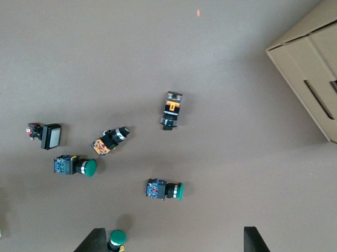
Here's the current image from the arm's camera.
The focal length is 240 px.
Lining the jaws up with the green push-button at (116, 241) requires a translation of 0.156 metres left and 0.200 metres down.
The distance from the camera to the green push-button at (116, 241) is 0.531 metres.
